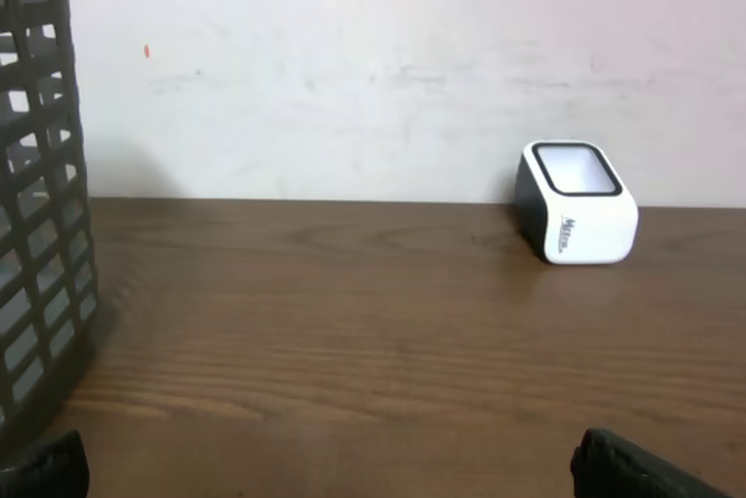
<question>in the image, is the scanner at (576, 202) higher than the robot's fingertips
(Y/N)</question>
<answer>Y.</answer>
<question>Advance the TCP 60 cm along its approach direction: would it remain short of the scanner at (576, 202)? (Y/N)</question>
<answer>N.</answer>
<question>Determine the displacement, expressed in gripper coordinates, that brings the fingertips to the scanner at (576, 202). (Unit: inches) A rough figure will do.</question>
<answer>9 in to the right, 3 in down and 15 in forward.</answer>
